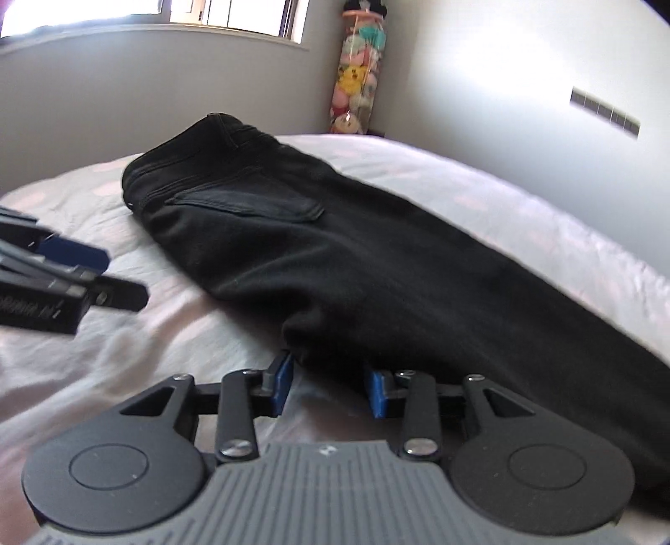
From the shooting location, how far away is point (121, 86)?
34.70 inches

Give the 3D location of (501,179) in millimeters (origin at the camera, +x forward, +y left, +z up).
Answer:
(1502, -947, 576)

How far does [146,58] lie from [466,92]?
5.402ft

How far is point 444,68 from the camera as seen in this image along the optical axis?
1460mm

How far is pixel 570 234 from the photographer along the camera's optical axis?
0.547 m

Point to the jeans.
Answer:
(356, 260)

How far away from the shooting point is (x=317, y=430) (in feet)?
0.450

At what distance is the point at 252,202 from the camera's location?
22.9 centimetres

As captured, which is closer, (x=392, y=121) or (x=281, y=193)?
(x=281, y=193)

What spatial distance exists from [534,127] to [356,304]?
178.4 cm

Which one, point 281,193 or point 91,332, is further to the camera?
point 281,193

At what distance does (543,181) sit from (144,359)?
5.982ft

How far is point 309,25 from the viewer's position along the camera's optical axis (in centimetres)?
137.5

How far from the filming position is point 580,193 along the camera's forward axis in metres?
1.228

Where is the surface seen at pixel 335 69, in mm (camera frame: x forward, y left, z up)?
(1677, -27, 1359)

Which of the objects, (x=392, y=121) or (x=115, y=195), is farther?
(x=392, y=121)

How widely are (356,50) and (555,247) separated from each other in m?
1.746

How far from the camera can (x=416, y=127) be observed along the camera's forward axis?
1.727 metres
